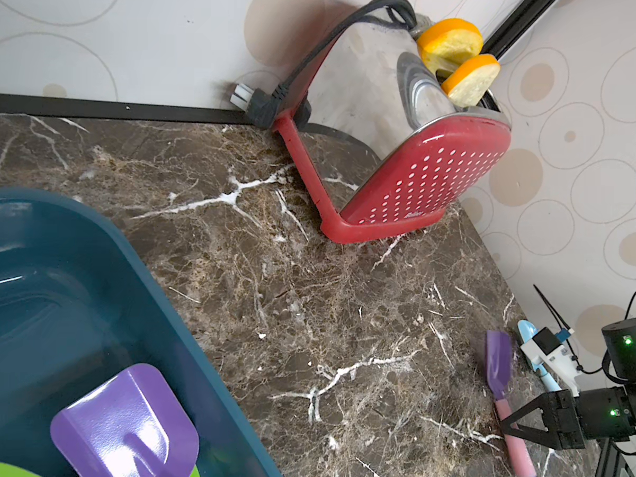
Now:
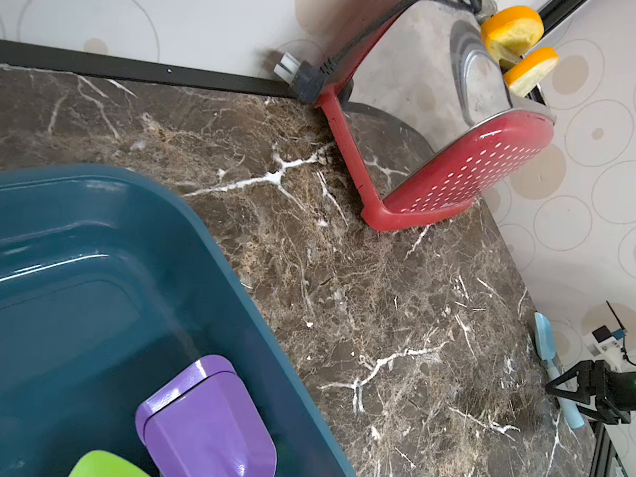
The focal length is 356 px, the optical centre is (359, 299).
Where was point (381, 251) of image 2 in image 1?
[344, 263]
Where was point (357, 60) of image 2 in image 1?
[306, 83]
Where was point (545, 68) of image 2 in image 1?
[486, 74]
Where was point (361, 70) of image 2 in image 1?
[311, 93]
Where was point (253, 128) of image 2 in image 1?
[209, 154]
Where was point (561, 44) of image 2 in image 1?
[525, 54]
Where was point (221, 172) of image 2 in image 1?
[172, 195]
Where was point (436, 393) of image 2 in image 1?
[406, 401]
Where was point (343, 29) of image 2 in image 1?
[298, 58]
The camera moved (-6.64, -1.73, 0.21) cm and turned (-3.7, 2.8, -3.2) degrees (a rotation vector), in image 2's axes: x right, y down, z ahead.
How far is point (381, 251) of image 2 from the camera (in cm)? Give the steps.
Same point in image 1: (344, 263)
Lens distortion: small
With the camera's turn undone = (344, 263) rotated by (3.7, -2.8, 3.2) degrees = (329, 238)
Parallax in x = 329 - 381 = -52 px
Pixels from centre = 329 - 359 = -30 px
Depth = (focal length * move right - pixels from centre * move ahead) / parallax = (356 * (-6.64) - (-30) * 0.21) / (-52) = (-2363.84 - (-6.3)) / (-52) = -2357.54 / (-52) = 45.3 cm
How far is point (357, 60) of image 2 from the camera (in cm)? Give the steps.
Same point in image 1: (306, 83)
Lens distortion: small, but non-square pixels can throw off triangulation
Depth by eye: about 39.1 cm
